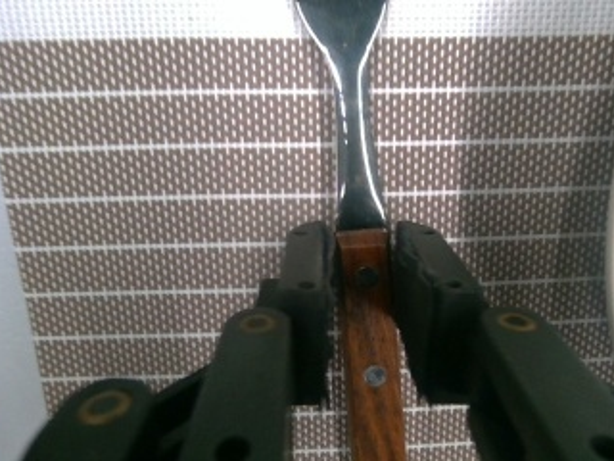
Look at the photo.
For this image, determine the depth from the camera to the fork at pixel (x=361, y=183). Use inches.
3.8
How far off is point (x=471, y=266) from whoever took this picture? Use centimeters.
11.3
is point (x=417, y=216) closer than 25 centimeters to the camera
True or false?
true
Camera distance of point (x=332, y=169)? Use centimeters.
10.6
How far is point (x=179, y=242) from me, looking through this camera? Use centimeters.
11.2
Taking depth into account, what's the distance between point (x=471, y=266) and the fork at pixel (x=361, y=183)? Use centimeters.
4.1
